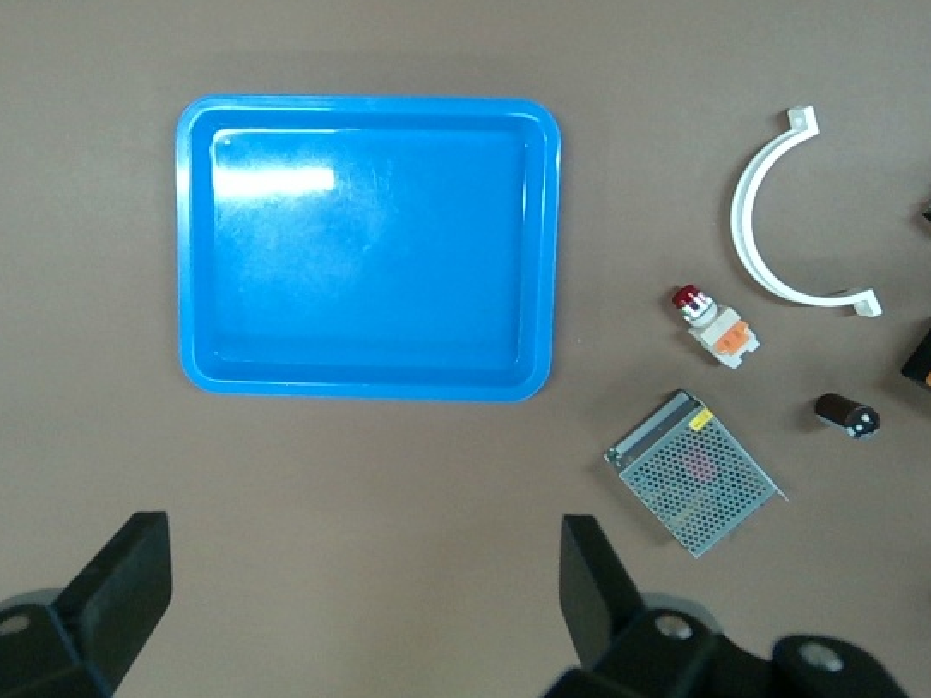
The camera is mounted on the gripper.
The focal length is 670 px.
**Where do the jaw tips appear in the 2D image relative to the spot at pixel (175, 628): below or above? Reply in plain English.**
In the 2D image, the jaw tips are above the spot at pixel (175, 628).

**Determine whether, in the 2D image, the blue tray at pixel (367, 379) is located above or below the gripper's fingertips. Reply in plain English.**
The blue tray at pixel (367, 379) appears above the gripper's fingertips in the 2D image.

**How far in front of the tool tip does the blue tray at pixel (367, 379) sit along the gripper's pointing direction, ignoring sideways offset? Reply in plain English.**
Along where the gripper points, the separation between its tips and the blue tray at pixel (367, 379) is 44.4 cm.

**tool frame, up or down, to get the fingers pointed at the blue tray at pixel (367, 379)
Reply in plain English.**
To aim directly at the blue tray at pixel (367, 379), the end effector must shift, in its own frame, down.

